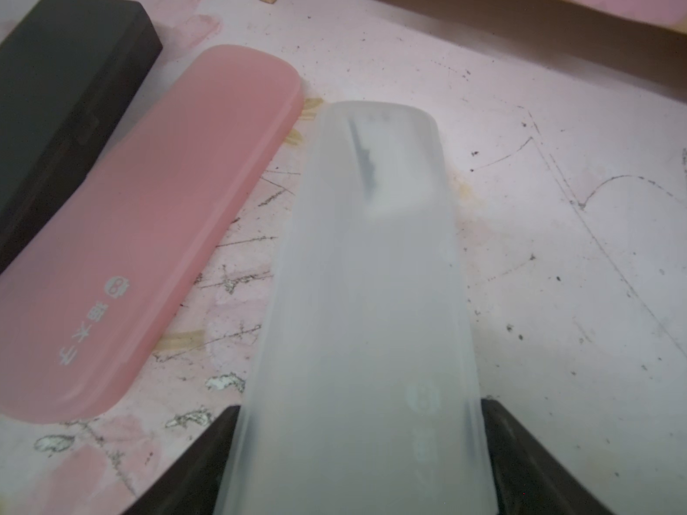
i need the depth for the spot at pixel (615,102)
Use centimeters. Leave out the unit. 20.7
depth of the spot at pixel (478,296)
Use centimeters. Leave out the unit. 15.6
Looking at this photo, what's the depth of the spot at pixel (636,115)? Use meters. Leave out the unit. 0.202
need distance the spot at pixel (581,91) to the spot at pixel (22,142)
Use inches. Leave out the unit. 14.2
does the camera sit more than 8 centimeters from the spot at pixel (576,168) yes
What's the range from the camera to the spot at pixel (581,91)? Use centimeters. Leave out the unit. 21.1
